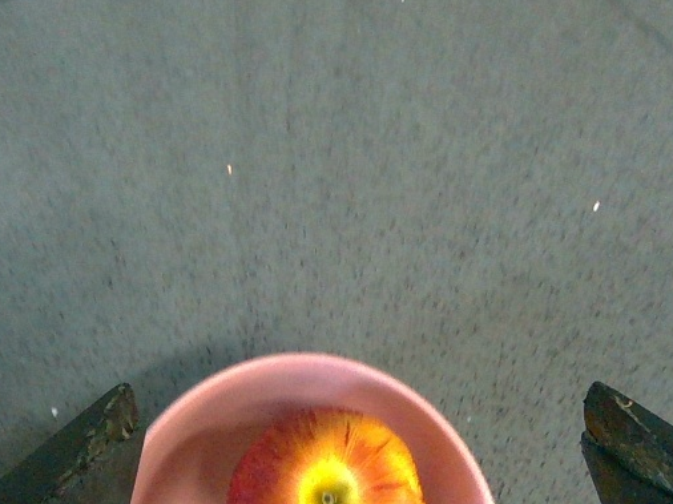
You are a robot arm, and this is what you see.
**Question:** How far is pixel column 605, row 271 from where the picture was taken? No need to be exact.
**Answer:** 31 centimeters.

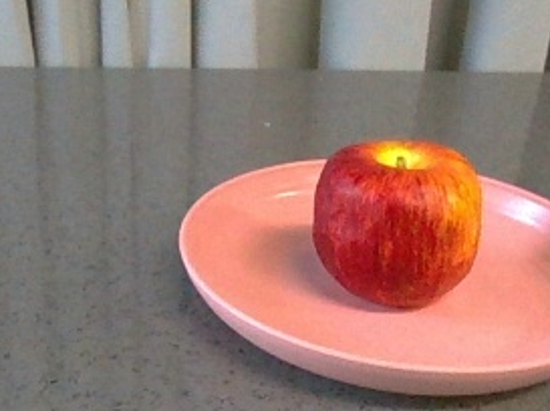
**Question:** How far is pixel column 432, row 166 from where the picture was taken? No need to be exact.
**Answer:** 34 centimeters.

